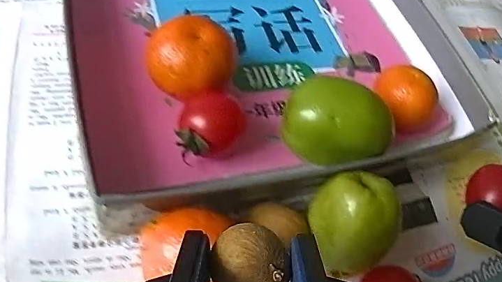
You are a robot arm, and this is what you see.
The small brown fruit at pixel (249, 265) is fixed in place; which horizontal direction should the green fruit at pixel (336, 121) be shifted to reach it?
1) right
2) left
2
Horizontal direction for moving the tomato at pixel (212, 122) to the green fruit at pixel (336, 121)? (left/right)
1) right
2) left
1
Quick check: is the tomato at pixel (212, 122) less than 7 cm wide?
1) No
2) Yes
2
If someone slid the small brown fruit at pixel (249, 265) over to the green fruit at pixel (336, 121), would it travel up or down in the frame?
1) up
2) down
1
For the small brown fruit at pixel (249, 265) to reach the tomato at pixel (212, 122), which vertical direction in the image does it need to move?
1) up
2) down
1
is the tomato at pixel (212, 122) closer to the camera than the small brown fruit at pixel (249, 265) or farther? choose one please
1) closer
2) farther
2
